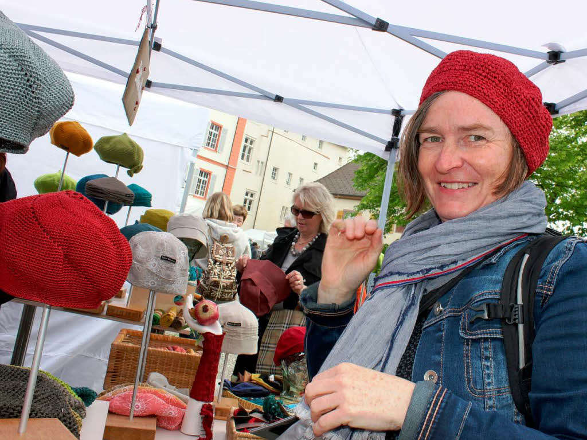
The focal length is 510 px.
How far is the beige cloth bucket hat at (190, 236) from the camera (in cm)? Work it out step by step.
Opposite edges: (189, 214), (189, 260)
Real size ≈ 31.0 cm
Size in the image = 260 - 214 = 46 px
Depth = focal length × real size / size in the image = 510 × 31.0 / 46 = 343.7 cm
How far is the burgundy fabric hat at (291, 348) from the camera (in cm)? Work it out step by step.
Opposite edges: (305, 327), (276, 365)
Real size ≈ 24.8 cm
Size in the image = √((305 - 276)² + (365 - 327)²) = 48 px
Depth = focal length × real size / size in the image = 510 × 24.8 / 48 = 263.5 cm
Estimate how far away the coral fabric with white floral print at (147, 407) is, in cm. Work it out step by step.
Opposite edges: (100, 396), (182, 421)
Real size ≈ 35.4 cm
Size in the image = √((182 - 100)² + (421 - 396)²) = 86 px
Depth = focal length × real size / size in the image = 510 × 35.4 / 86 = 209.9 cm
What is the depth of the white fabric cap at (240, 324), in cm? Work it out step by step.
Opposite edges: (237, 300), (237, 355)
Real size ≈ 27.7 cm
Size in the image = 355 - 300 = 55 px
Depth = focal length × real size / size in the image = 510 × 27.7 / 55 = 256.9 cm
